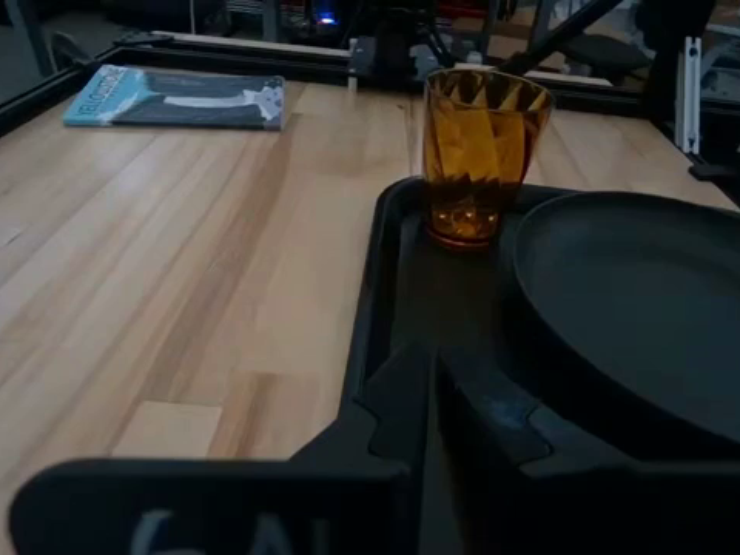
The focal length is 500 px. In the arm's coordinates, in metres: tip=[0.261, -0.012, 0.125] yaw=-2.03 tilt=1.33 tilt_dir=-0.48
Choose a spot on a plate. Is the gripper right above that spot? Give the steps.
Plate: pixel (699, 309)
Spot straight below the gripper: below the picture
Error right in the picture ≈ 0.232 m
Error up in the picture ≈ 0.219 m
Picture right, in the arm's axes = (cos(yaw), sin(yaw)) = (cos(-2.03), sin(-2.03)) = (-0.443, -0.896)
Picture up, in the arm's axes = (-sin(yaw), cos(yaw)) = (0.896, -0.443)
Move = error right × picture right + error up × picture up = 0.232 × (-0.443, -0.896) + 0.219 × (0.896, -0.443) = (0.093, -0.305) m
Goal = tip + move = (0.261, -0.012) + (0.093, -0.305) = (0.354, -0.317) m
Length of the move = √(0.093² + (-0.305)²) = 0.319 m
Lined up (within 0.02 m)? 0.319 ≥ 0.02, so no
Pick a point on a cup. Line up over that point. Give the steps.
Cup: pixel (483, 154)
Spot straight below the gripper: below the picture
Error right in the picture ≈ 0.054 m
Error up in the picture ≈ 0.256 m
Picture right, in the arm's axes = (cos(yaw), sin(yaw)) = (cos(-2.03), sin(-2.03)) = (-0.443, -0.896)
Picture up, in the arm's axes = (-sin(yaw), cos(yaw)) = (0.896, -0.443)
Move = error right × picture right + error up × picture up = 0.054 × (-0.443, -0.896) + 0.256 × (0.896, -0.443) = (0.205, -0.162) m
Goal = tip + move = (0.261, -0.012) + (0.205, -0.162) = (0.466, -0.174) m
Length of the move = √(0.205² + (-0.162)²) = 0.261 m
Lined up to begin with (within 0.02 m)? 0.261 ≥ 0.02, so no
